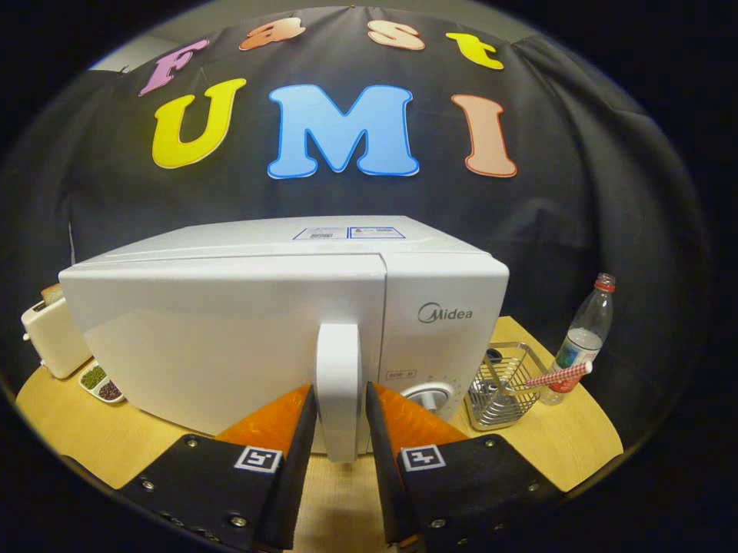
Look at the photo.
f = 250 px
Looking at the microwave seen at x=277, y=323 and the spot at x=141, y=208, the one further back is the spot at x=141, y=208.
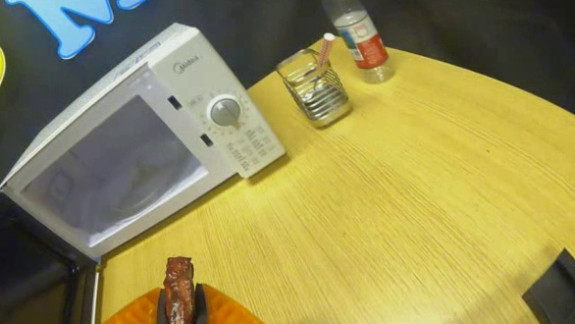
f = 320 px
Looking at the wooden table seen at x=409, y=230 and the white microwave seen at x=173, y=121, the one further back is the white microwave.
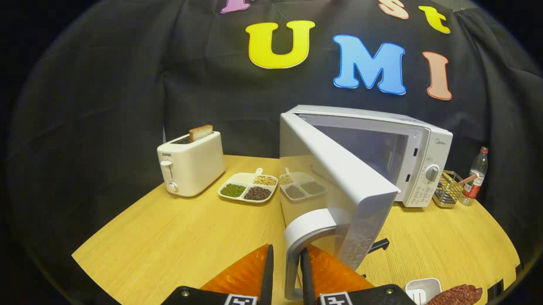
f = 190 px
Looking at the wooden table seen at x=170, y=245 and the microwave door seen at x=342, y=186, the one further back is the wooden table.
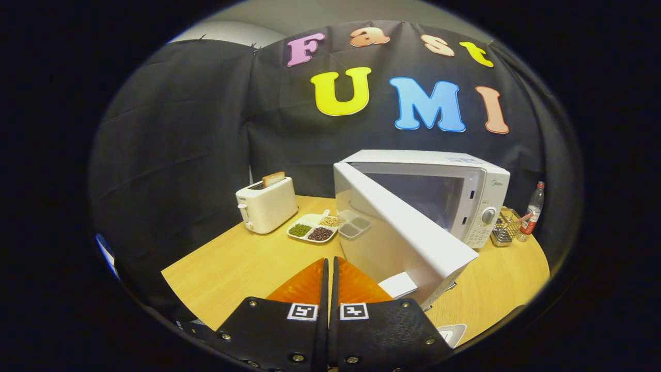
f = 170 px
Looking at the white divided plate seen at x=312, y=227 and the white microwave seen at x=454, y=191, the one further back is the white divided plate.
